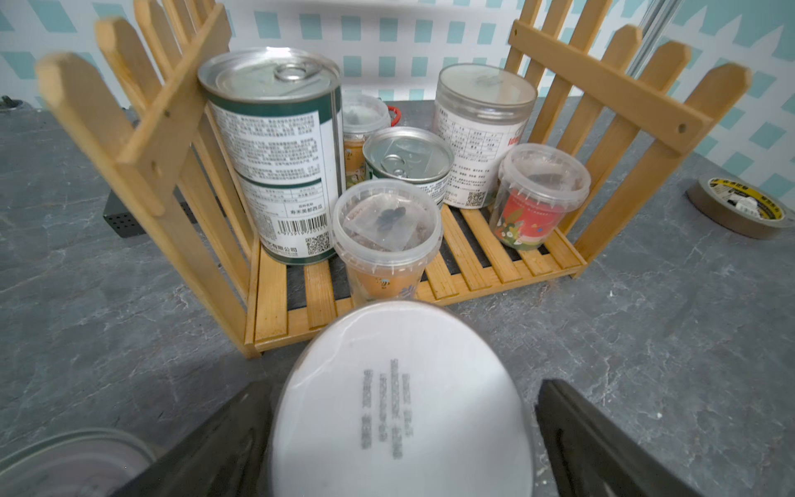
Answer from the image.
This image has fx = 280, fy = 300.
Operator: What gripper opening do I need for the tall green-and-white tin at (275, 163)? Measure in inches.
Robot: 2.6 inches
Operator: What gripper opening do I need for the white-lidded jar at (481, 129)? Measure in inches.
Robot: 2.7 inches
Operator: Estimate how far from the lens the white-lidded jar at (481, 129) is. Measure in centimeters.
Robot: 22.2 centimeters
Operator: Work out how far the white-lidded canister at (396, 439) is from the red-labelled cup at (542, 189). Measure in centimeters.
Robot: 18.0 centimeters
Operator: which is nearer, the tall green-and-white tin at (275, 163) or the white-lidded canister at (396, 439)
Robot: the white-lidded canister
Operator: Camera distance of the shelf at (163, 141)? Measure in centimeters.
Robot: 10.3 centimeters
